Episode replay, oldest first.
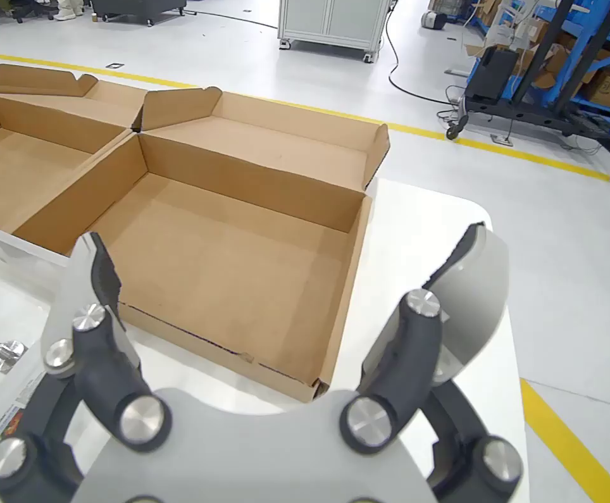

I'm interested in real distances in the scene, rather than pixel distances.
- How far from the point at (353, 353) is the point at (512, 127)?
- 2.42 m
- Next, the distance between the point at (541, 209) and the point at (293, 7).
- 2.54 m
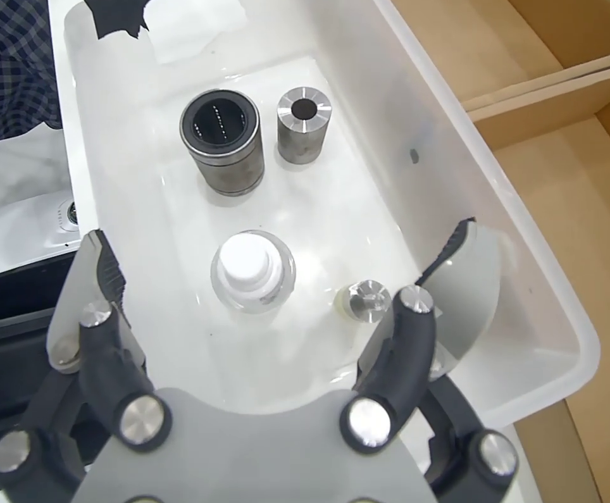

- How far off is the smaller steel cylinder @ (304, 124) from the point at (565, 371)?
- 0.19 m
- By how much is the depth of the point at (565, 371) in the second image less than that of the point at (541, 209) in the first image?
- 1.39 m
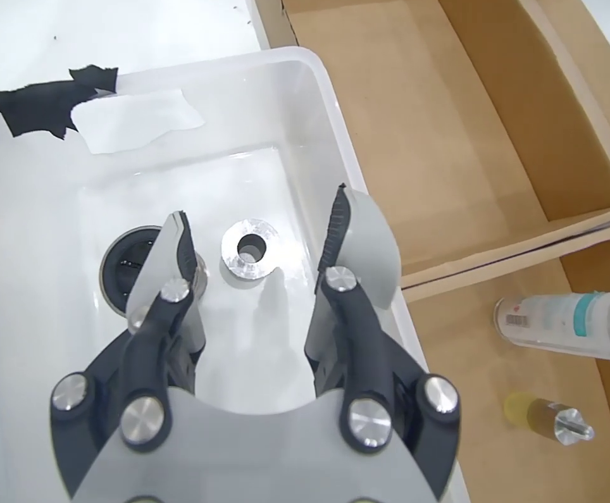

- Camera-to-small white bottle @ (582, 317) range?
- 0.20 m
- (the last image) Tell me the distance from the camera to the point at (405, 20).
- 0.30 m
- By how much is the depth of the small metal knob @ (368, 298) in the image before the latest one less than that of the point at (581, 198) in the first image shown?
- 1.46 m
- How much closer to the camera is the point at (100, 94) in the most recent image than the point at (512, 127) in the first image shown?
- 1.93 m
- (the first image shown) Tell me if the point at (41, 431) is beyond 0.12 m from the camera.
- No
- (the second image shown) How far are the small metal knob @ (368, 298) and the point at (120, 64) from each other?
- 0.24 m
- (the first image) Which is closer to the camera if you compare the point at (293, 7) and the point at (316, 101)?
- The point at (316, 101)
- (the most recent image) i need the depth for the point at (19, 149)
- 0.15 m
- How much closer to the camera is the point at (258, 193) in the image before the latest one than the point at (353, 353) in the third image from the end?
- 0.07 m
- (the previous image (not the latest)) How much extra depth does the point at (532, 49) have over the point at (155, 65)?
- 0.07 m
